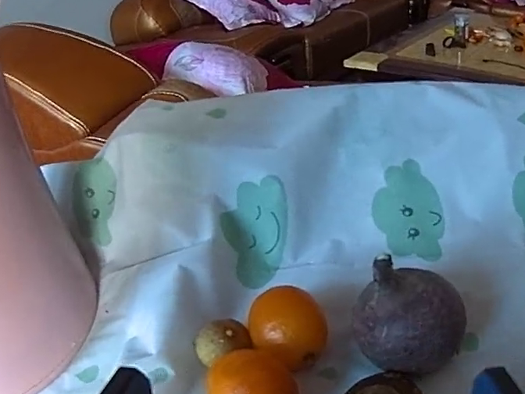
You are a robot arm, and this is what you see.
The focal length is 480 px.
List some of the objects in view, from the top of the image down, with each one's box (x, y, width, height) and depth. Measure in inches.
pink and white pillow: [164, 41, 104, 55], 47.9 in
purple round vegetable: [353, 254, 113, 120], 7.4 in
orange fruit: [247, 285, 81, 86], 8.3 in
small brown potato: [194, 319, 59, 49], 8.2 in

